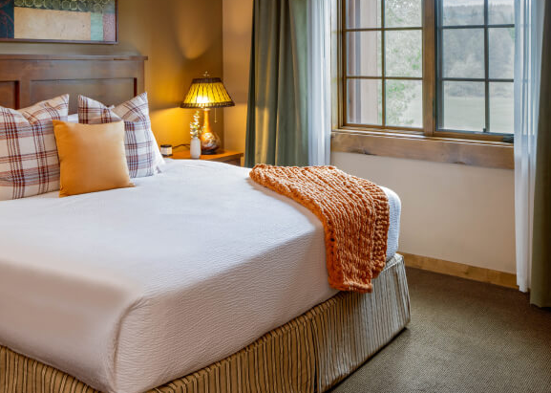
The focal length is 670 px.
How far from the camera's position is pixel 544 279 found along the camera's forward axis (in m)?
3.67

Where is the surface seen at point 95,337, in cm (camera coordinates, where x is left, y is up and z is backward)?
(52, -41, -195)

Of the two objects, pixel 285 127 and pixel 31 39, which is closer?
pixel 31 39

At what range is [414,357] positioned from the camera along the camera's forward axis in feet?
10.2

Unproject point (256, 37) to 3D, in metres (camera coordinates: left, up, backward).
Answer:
(0.14, 1.13, -4.85)

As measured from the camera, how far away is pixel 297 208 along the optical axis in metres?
2.85

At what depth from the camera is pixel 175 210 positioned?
2.81 m

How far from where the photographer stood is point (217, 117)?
5246 mm

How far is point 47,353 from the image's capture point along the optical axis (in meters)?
2.12

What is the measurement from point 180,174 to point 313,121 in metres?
1.32

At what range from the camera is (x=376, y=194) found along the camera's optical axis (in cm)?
309

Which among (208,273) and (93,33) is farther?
(93,33)

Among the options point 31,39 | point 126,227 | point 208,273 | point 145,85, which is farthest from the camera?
point 145,85

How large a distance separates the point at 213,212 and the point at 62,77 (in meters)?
1.70

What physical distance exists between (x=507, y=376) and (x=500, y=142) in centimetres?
164

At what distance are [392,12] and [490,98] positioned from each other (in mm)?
883

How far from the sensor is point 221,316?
2.14 meters

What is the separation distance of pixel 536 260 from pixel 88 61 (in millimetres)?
2840

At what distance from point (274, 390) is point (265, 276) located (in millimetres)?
431

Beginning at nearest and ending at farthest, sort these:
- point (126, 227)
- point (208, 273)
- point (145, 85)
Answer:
point (208, 273) → point (126, 227) → point (145, 85)

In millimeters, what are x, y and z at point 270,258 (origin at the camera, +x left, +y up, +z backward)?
(17, -219, -2368)

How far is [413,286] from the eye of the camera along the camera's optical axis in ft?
13.5

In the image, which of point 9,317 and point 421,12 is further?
point 421,12
